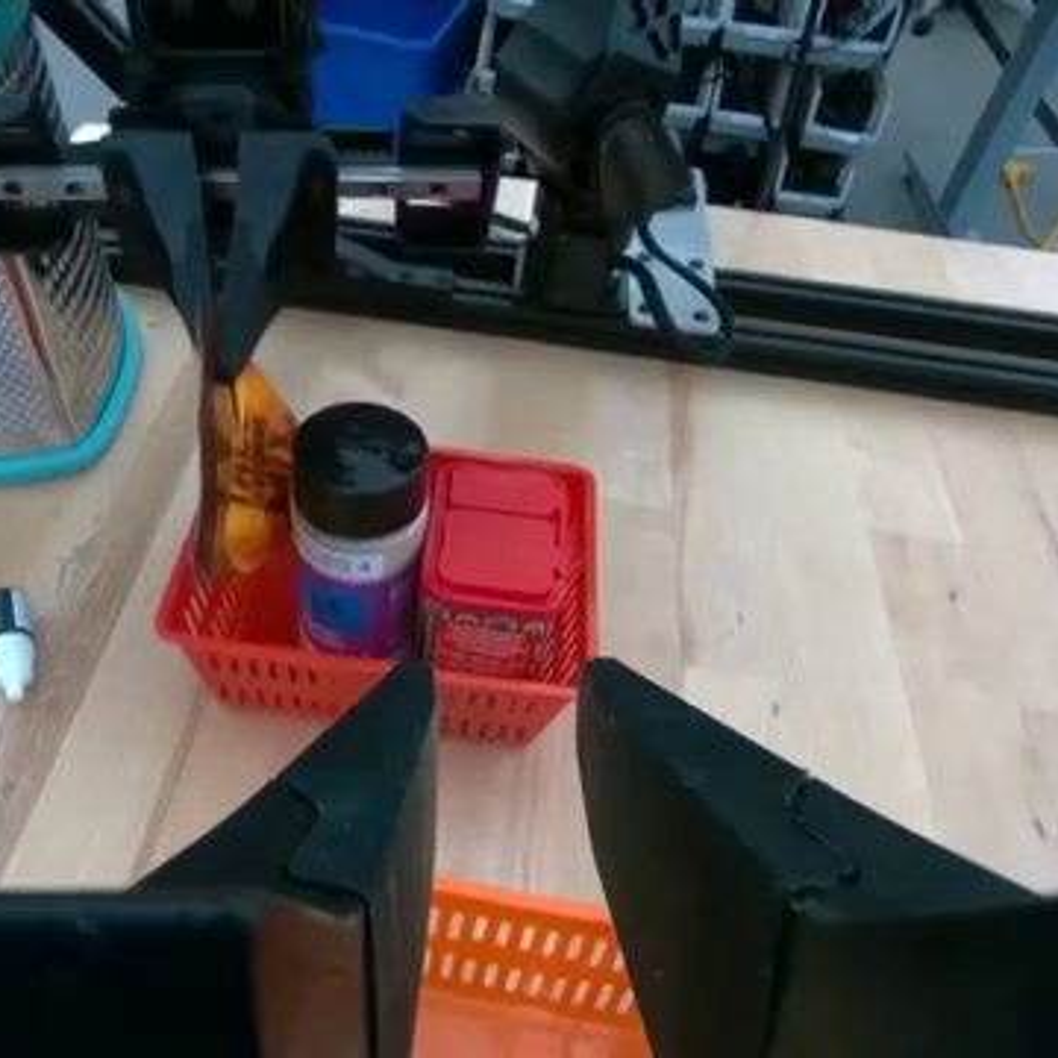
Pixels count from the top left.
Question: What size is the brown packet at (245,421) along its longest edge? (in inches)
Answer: 2.7 inches

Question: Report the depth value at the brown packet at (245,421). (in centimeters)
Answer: 29.7 centimeters

